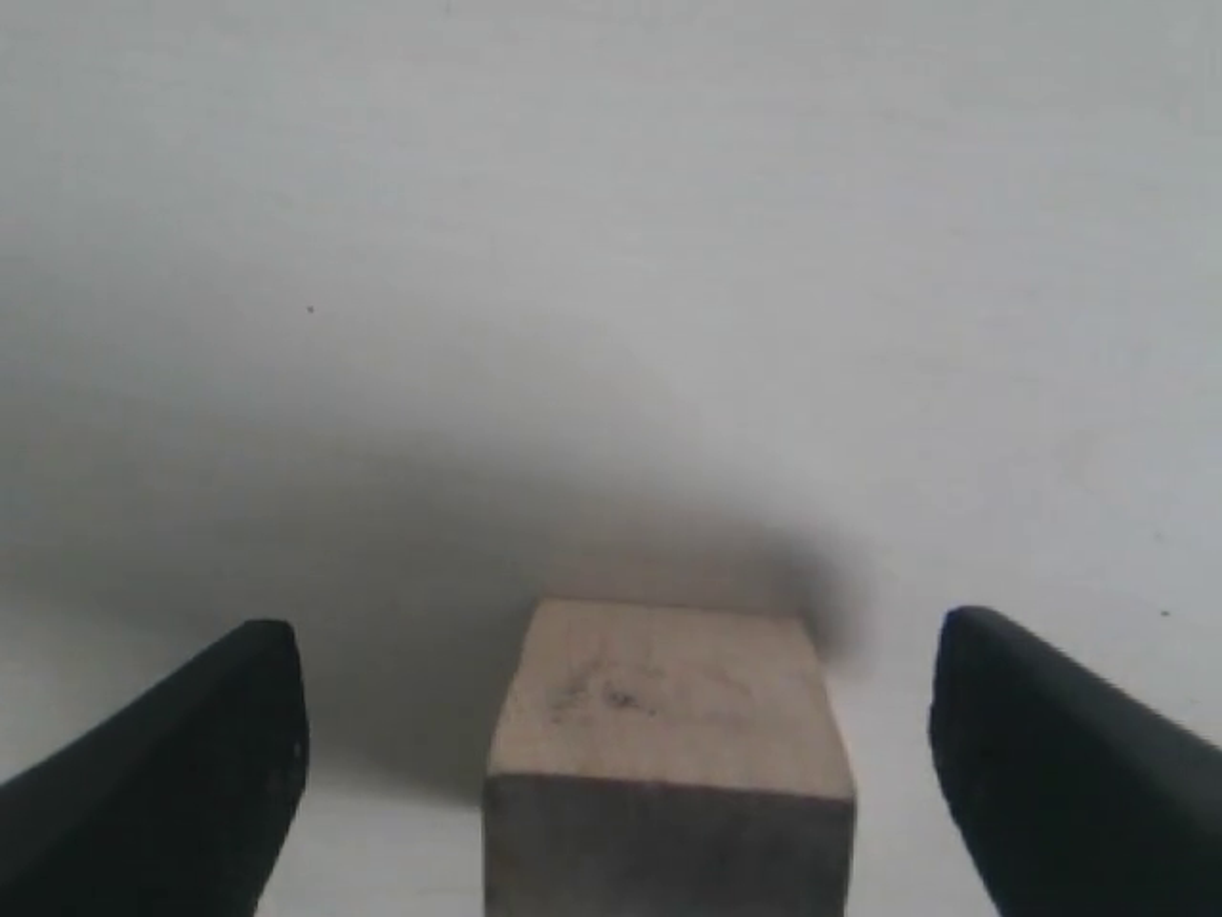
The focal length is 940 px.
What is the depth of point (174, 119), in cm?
12.7
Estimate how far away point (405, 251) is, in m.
0.130
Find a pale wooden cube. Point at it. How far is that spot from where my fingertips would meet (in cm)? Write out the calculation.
Where the fingertips would meet: at (620, 686), depth ≈ 12.0 cm
Pale wooden cube: at (673, 782), depth ≈ 9.9 cm
Forward = object depth − fingertip depth = 9.9 − 12.0 = -2.1 cm
Right of the fingertips ≈ 0.5 cm
Down from the fingertips ≈ 0.4 cm
Total distance = √(forward² + right² + down²) = √((-2.1)² + 0.5² + 0.4²) = 2.2 cm
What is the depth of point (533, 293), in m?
0.130
